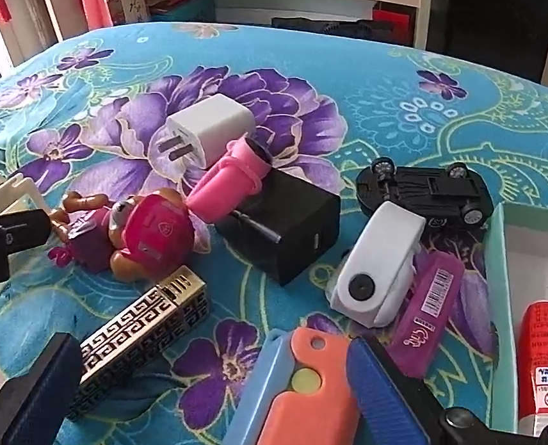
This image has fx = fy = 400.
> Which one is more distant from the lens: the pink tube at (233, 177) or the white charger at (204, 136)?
The white charger.
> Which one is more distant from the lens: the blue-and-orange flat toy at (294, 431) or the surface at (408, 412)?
The blue-and-orange flat toy at (294, 431).
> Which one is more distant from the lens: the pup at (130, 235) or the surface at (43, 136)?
The surface at (43, 136).
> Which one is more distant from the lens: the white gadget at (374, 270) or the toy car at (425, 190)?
The toy car.
